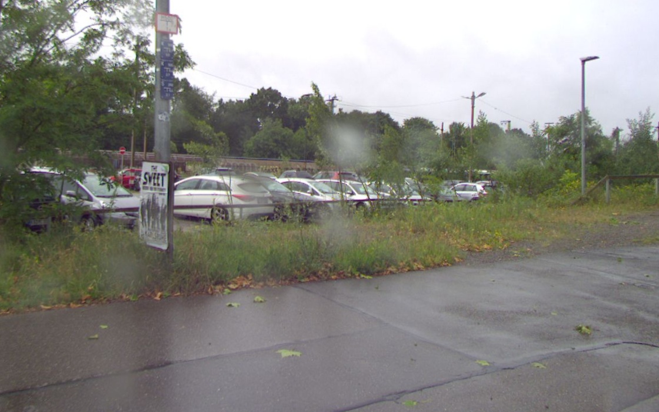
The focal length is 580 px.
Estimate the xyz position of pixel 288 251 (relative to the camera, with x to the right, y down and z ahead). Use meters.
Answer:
(-0.50, 0.50, 6.92)

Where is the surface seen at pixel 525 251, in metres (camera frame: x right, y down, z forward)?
(2.93, 0.64, 9.29)

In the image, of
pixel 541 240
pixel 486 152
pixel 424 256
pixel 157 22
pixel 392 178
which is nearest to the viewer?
pixel 157 22

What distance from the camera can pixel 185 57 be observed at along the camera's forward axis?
7991mm

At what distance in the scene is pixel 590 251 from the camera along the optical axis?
9.42 metres

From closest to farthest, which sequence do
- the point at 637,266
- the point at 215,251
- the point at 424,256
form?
the point at 215,251, the point at 424,256, the point at 637,266

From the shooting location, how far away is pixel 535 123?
29.9m

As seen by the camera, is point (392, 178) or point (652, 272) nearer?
point (652, 272)

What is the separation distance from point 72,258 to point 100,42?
16.3 feet

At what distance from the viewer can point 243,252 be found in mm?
7037

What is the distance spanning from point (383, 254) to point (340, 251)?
0.60m

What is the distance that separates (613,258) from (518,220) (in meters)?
3.78

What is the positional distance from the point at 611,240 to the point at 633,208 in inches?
317

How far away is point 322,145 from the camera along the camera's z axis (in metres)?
20.4

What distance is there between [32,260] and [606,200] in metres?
17.3

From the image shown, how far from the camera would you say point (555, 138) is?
31.2 metres

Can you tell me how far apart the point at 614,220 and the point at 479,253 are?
22.9 ft

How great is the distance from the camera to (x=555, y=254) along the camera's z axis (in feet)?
29.4

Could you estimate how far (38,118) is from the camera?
306 inches

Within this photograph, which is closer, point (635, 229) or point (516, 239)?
point (516, 239)

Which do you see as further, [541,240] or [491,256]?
[541,240]

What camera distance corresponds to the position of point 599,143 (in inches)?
1233

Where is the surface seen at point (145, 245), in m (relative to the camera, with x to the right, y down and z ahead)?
(-1.82, 0.38, 5.63)
